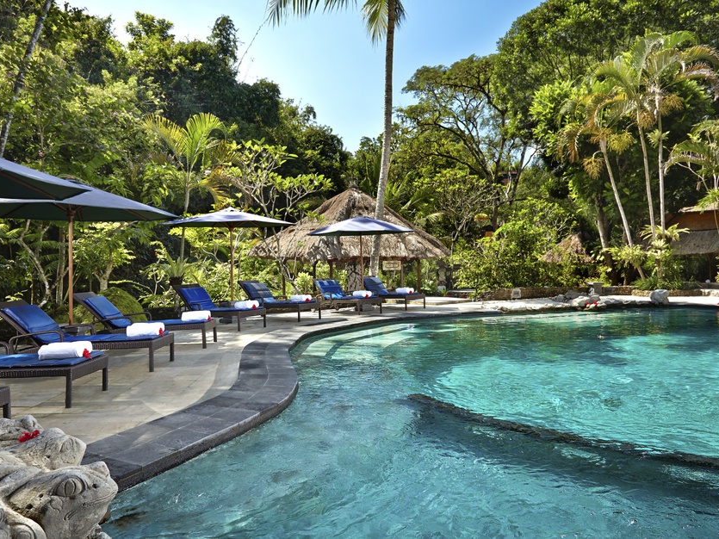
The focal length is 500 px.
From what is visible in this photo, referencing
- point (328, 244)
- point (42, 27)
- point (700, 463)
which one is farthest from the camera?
point (328, 244)

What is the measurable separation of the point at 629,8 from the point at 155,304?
23.2 m

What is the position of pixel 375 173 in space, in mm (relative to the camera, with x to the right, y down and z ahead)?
(791, -4668, 24427)

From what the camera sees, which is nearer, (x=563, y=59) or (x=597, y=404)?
(x=597, y=404)

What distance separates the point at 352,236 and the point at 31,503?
46.0 feet

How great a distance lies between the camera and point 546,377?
644cm

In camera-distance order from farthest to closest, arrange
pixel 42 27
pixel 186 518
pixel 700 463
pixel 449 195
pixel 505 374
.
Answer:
pixel 449 195
pixel 42 27
pixel 505 374
pixel 700 463
pixel 186 518

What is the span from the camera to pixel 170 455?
10.8 feet

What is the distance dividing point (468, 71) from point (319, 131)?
9543mm

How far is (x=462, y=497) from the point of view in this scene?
10.7 feet

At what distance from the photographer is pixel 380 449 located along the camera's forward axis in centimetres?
396

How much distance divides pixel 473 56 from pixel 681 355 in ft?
79.3

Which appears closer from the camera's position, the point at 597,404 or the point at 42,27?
the point at 597,404

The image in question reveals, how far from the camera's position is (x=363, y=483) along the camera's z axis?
340cm

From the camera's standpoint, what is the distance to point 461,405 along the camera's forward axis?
17.3ft

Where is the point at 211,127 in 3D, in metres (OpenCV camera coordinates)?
(-4.02, -3.87, 13.61)

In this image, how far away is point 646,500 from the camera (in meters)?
3.16

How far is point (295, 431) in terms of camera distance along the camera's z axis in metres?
4.26

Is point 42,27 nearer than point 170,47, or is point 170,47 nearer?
point 42,27

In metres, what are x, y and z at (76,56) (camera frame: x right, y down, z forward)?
(-10.99, -8.26, 19.42)

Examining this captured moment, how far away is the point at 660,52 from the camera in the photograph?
16.7 metres

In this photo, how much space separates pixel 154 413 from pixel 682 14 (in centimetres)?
2730

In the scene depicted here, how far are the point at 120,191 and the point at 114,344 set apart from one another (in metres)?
6.33
